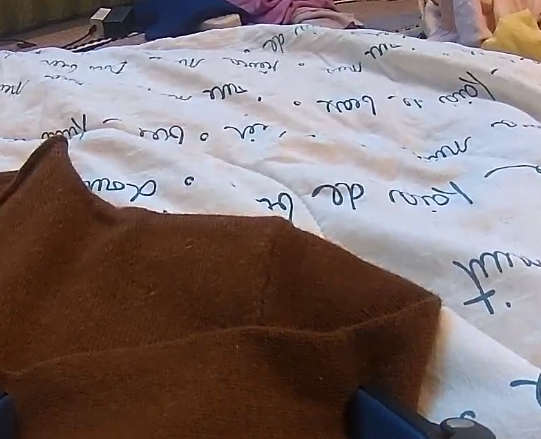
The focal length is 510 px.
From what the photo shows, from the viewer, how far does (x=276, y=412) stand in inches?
5.16

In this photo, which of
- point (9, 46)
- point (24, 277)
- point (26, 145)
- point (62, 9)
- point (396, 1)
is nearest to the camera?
point (24, 277)

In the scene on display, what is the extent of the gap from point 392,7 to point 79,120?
1.04m

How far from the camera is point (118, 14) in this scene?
33.42 inches

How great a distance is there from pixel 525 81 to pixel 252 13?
25.13 inches

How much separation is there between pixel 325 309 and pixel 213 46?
356mm

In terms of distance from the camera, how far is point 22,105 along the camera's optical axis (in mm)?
327

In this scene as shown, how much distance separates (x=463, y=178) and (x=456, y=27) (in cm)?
47.0

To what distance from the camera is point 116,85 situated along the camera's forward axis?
1.117ft

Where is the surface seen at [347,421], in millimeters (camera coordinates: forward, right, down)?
(133, 22, 54)

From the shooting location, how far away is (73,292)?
168mm

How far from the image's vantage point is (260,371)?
5.37 inches

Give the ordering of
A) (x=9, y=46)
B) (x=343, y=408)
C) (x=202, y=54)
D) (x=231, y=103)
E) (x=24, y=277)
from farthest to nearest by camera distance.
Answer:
1. (x=9, y=46)
2. (x=202, y=54)
3. (x=231, y=103)
4. (x=24, y=277)
5. (x=343, y=408)

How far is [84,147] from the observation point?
27.9cm

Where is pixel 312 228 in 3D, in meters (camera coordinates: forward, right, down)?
(0.210, 0.017, 0.004)

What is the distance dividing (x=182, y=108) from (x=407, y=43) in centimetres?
18.4

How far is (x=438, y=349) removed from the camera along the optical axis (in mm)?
141

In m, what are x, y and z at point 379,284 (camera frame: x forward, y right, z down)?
(0.157, 0.034, 0.019)

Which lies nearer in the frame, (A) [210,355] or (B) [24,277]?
(A) [210,355]

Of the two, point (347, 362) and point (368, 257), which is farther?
point (368, 257)

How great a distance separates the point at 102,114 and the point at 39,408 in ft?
0.72

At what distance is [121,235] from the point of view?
0.633ft

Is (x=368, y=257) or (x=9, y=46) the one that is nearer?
(x=368, y=257)
